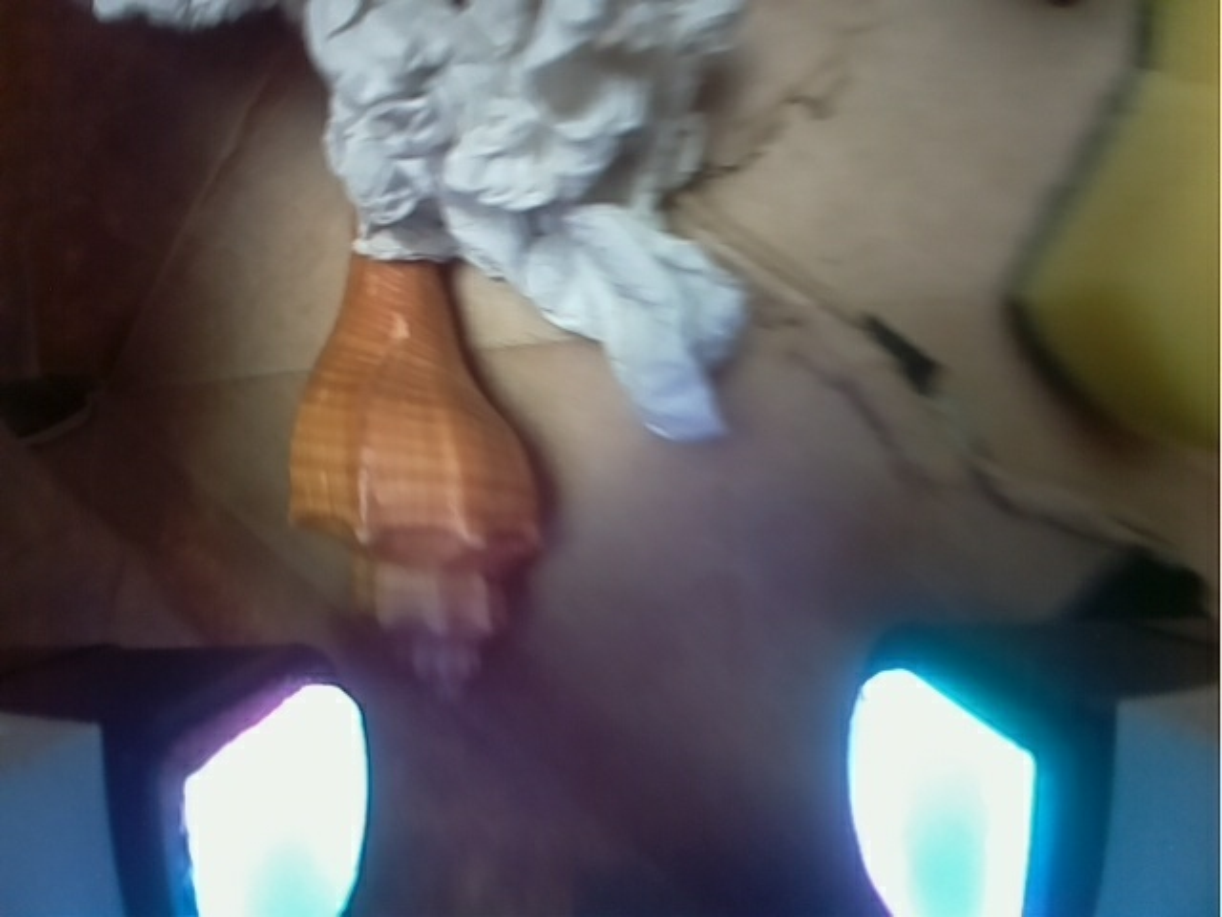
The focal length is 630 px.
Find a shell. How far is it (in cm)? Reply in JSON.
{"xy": [403, 455], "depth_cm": 7.8}
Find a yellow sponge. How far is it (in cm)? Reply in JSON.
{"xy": [1138, 249], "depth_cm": 6.0}
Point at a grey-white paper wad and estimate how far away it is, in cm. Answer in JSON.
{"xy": [518, 136], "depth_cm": 6.5}
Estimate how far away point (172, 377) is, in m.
0.100
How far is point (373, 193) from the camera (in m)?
0.072
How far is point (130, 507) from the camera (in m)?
0.102
